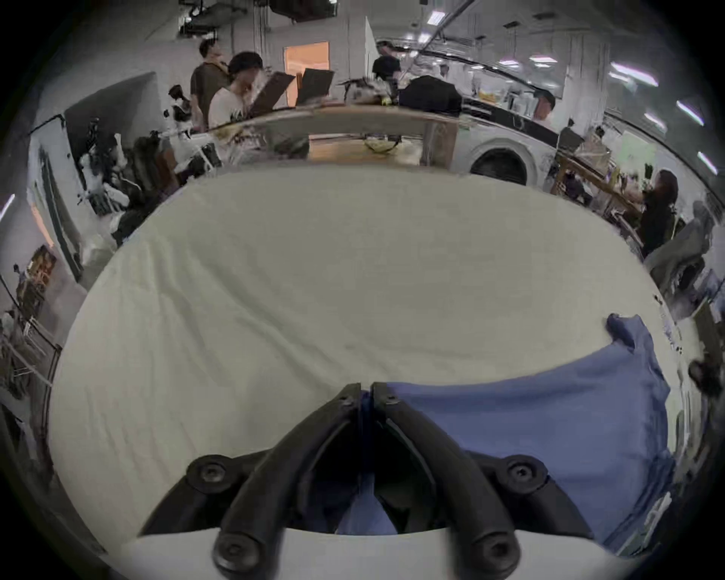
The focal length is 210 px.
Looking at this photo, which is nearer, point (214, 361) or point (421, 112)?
point (214, 361)

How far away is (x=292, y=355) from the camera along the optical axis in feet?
0.685

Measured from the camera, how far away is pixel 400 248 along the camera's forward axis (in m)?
0.320

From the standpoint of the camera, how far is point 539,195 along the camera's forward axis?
0.591 m

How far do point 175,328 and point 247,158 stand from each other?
134.0 cm

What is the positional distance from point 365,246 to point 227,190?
47.2 cm

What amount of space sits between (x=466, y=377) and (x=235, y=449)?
0.241 m

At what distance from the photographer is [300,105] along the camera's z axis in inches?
27.82

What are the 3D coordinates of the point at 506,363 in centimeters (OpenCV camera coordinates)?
(16.5, 8.3, 20.2)

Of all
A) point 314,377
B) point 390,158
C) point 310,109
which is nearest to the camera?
point 314,377

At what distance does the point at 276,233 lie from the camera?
342mm

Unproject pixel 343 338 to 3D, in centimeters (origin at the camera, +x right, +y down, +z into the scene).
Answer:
(-2.1, 5.1, 22.4)

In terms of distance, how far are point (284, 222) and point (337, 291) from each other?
0.642 ft

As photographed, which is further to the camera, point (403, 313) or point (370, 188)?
point (370, 188)

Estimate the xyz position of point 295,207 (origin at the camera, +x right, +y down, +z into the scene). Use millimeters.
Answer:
(-136, -168, 402)

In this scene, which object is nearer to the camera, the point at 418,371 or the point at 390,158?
the point at 418,371

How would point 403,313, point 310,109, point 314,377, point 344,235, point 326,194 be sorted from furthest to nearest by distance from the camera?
point 310,109 > point 326,194 > point 344,235 > point 403,313 > point 314,377

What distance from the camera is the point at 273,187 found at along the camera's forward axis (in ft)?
1.571

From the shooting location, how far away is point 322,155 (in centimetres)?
112.9

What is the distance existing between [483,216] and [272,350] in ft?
1.549

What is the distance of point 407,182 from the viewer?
0.508 meters

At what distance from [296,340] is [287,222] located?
0.786 ft

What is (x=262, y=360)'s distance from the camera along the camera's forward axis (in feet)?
0.666
